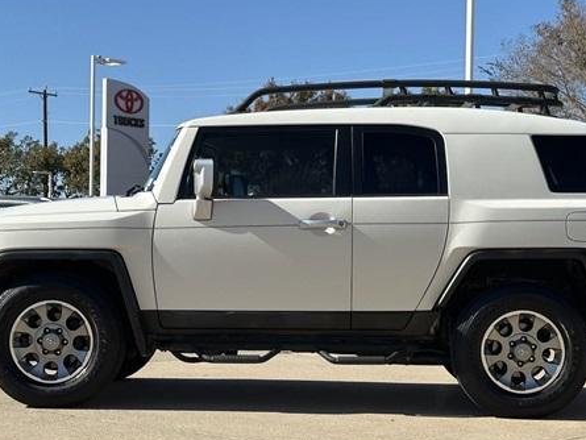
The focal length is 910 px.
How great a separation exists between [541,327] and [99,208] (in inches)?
124

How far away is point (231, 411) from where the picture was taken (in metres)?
6.44

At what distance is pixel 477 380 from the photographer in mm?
6086

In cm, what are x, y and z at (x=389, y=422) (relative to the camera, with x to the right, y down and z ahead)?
(65, 137, 613)

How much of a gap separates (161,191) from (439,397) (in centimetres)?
272

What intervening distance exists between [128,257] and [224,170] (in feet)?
2.94

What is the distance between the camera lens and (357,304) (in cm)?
621

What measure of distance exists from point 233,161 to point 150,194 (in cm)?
63

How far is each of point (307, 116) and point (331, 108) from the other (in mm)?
368

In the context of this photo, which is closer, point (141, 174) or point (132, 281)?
point (132, 281)

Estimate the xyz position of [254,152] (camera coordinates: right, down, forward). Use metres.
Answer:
(-0.27, -0.48, 6.43)

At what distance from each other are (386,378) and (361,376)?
284mm

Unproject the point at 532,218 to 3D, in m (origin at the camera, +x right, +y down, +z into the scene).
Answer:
(1.61, -0.01, 6.10)

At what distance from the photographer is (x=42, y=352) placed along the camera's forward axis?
638cm

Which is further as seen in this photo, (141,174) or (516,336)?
(141,174)

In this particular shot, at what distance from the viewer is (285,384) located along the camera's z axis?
7.73 metres

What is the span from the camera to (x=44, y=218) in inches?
251

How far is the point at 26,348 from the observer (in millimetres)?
6371

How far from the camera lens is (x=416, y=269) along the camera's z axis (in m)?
6.17

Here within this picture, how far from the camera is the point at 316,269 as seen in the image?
6214 millimetres

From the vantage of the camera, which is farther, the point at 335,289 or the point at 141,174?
the point at 141,174
